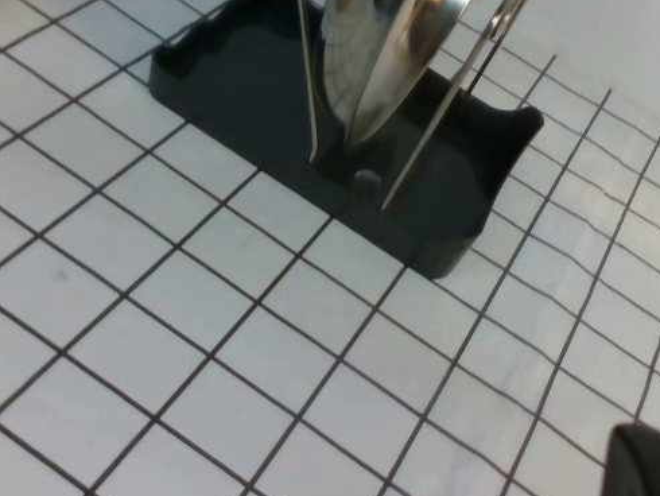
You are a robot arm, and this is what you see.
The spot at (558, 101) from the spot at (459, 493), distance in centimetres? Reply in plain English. It's about 32.3 centimeters.
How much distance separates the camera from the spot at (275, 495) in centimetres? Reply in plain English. The spot at (275, 495) sits about 34.0 centimeters away.
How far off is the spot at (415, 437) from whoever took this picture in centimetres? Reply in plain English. It's 37.8 centimeters away.
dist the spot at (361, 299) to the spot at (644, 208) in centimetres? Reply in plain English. 23.6 centimeters
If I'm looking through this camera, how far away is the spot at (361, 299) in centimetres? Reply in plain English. Somewhere near 41.8 centimeters.
